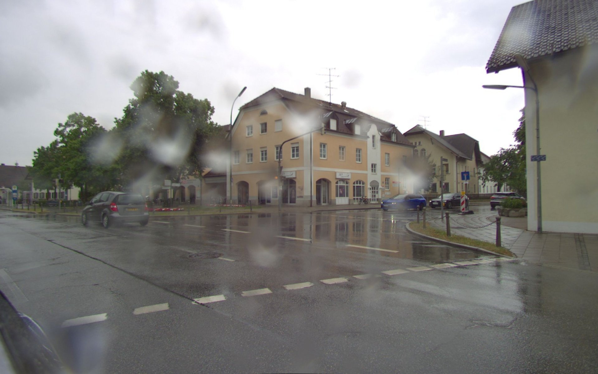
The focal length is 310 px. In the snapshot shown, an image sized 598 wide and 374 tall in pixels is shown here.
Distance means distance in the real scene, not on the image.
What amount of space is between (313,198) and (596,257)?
23029mm

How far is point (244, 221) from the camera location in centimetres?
4033

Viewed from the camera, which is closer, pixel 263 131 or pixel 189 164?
pixel 189 164

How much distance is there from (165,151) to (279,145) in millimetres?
11644

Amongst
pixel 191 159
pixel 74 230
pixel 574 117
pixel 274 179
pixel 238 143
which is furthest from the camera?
pixel 238 143

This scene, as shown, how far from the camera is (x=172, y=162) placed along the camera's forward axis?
94.8 feet

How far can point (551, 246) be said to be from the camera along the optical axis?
11.1m

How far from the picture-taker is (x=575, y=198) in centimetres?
1066

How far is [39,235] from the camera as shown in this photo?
11.3m

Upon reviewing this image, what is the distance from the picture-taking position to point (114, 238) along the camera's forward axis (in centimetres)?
1027

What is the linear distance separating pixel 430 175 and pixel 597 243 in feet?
117

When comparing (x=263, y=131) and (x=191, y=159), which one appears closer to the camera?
(x=191, y=159)

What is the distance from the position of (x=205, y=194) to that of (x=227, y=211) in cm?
1583

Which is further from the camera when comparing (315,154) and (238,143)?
(238,143)

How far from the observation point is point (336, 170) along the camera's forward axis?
34.2m

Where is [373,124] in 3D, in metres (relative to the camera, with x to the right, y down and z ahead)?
(9.84, -7.48, 38.80)

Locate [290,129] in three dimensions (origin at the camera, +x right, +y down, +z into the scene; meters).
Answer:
(-0.38, -5.84, 32.91)

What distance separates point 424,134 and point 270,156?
3562 cm

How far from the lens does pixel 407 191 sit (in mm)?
43820

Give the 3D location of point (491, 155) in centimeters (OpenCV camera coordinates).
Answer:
(3896, -581, 6136)

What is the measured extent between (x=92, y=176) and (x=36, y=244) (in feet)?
119

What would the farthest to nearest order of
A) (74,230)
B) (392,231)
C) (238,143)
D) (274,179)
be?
(392,231)
(238,143)
(274,179)
(74,230)

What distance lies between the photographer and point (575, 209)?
10.6 m
